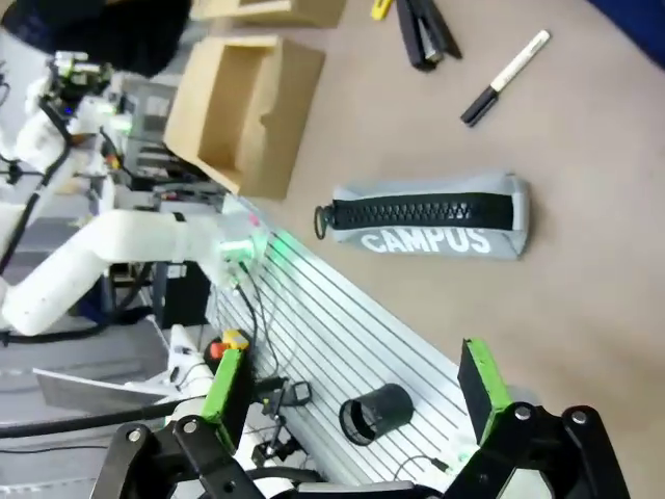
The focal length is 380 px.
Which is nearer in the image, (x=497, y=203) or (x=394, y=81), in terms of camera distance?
(x=497, y=203)

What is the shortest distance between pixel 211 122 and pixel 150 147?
195.2cm

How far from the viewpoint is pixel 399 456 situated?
0.62m

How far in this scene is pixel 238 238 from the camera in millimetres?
888

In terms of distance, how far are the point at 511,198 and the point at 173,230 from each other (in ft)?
2.34

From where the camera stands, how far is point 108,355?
3217 mm

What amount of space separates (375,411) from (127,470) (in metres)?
0.54

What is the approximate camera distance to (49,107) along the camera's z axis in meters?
0.61

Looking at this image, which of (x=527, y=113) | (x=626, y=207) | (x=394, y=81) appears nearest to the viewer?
(x=626, y=207)

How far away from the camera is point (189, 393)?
0.97 metres

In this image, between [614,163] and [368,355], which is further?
[368,355]

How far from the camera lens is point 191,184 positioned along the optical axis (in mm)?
2543

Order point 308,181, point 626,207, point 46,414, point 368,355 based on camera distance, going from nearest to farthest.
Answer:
point 626,207, point 308,181, point 368,355, point 46,414

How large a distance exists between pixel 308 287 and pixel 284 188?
255mm

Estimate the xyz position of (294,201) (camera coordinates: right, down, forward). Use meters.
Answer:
(-0.059, -0.087, 0.581)

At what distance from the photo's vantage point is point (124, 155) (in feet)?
6.70

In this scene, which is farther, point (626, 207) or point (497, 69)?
point (497, 69)

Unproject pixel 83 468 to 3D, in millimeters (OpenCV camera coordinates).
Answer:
(-2112, 1788, 2345)

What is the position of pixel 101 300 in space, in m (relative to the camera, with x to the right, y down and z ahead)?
(-1.948, 0.366, 2.759)

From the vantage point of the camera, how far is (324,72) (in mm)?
520

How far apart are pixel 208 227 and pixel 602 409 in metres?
0.82

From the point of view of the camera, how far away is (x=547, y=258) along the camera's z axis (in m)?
0.32

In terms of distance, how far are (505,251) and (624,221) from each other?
0.12m
